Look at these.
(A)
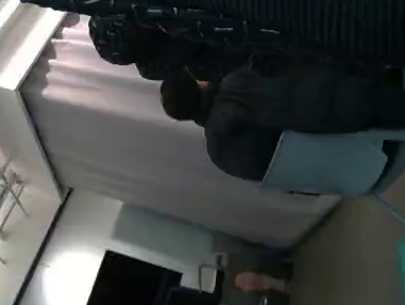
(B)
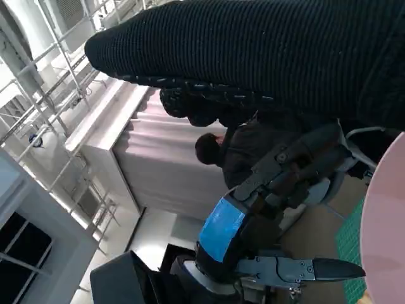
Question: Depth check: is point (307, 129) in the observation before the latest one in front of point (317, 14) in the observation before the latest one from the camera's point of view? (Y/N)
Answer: N

